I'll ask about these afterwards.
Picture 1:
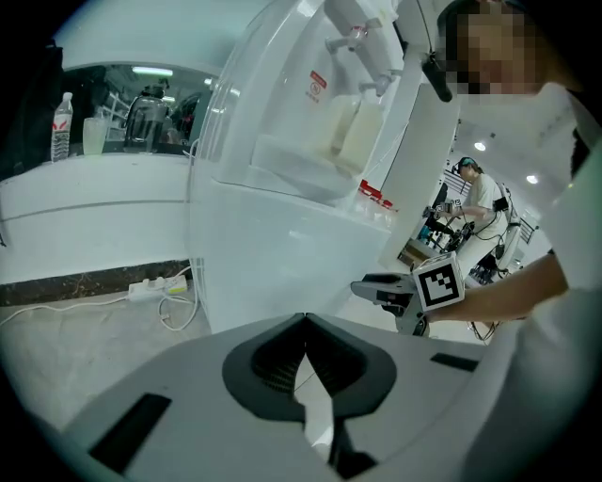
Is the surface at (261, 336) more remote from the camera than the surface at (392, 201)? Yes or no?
no
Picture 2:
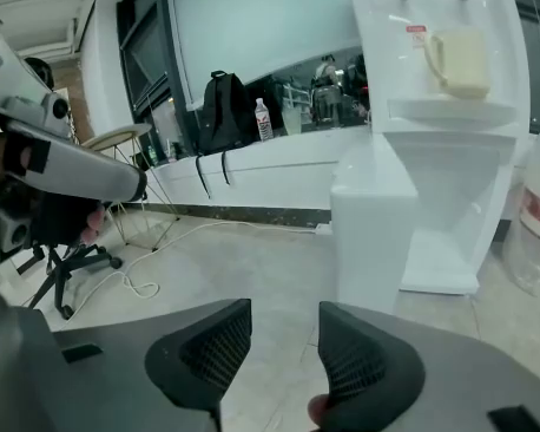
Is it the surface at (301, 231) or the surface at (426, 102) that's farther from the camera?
the surface at (301, 231)
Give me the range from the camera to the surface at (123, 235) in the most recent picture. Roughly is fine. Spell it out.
one hundred twenty-four centimetres
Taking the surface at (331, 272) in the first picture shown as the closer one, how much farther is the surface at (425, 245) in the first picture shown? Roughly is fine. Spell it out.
one hundred sixty-five centimetres
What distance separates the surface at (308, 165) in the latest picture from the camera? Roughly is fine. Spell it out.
sixty-five centimetres
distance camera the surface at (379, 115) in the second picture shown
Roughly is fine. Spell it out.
twenty-four centimetres
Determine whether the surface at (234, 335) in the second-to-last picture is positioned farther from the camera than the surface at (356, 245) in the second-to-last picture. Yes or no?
no
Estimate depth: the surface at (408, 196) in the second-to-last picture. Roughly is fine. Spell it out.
one hundred two centimetres
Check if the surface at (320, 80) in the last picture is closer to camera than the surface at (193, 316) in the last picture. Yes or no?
no
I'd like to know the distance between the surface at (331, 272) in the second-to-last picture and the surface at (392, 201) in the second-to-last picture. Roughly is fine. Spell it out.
one hundred twenty-one centimetres
